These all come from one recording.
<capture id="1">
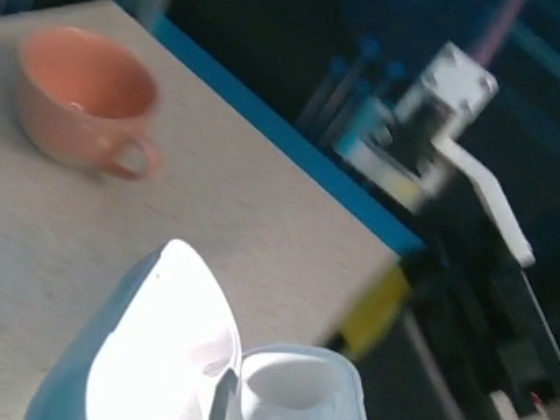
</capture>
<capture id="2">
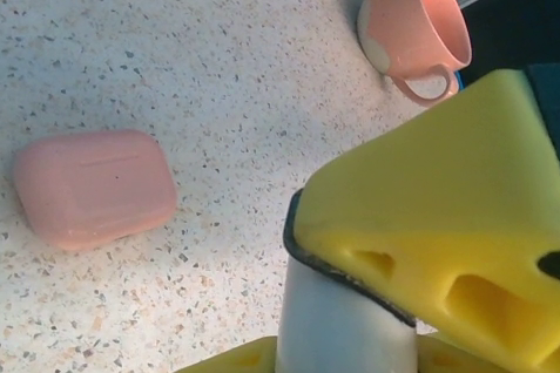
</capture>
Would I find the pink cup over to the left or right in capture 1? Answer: left
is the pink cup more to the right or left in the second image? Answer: right
